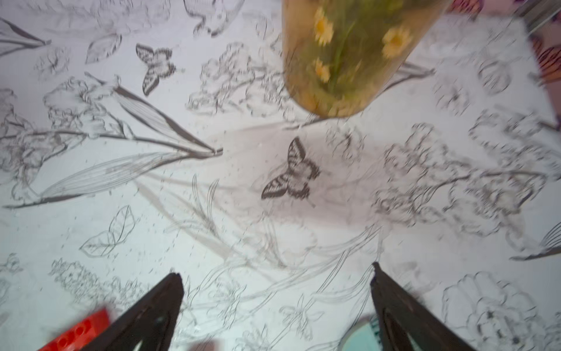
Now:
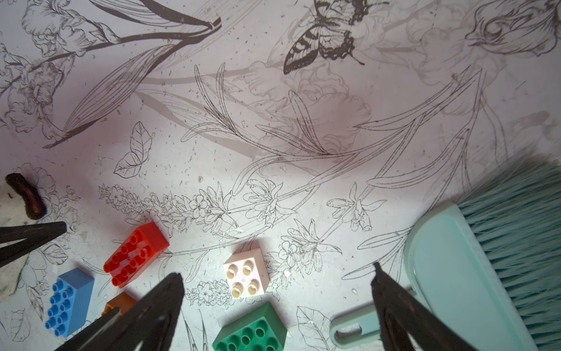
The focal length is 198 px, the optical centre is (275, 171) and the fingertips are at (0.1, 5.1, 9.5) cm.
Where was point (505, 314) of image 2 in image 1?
out of view
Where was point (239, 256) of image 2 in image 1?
out of view
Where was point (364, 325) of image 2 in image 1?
out of view
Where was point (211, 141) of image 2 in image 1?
[192, 237]
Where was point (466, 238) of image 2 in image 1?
out of view
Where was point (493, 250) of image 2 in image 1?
out of view
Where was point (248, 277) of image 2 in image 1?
out of view
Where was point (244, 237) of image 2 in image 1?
[200, 337]
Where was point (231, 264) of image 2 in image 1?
out of view
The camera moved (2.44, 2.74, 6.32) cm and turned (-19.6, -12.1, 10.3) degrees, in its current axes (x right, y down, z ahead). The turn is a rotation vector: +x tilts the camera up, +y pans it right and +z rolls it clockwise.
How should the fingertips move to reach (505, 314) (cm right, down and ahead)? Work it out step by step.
In image 1: out of view, so can't triangulate
Depth by eye ≈ 14.2 cm
Right of the camera ≈ 16.5 cm
Down from the camera ≈ 9.6 cm
From the fingertips = (right, down, depth) - fingertips = (16.5, 9.6, 14.2) - (0.1, 5.1, 9.5) = (16.4, 4.5, 4.7) cm
Would closing now pinch that exact spot? no
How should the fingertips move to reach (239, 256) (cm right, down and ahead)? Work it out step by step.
In image 1: out of view, so can't triangulate
Depth by eye ≈ 18.5 cm
Right of the camera ≈ -3.4 cm
Down from the camera ≈ 7.5 cm
From the fingertips = (right, down, depth) - fingertips = (-3.4, 7.5, 18.5) - (0.1, 5.1, 9.5) = (-3.5, 2.4, 9.0) cm
Would closing now pinch that exact spot? no
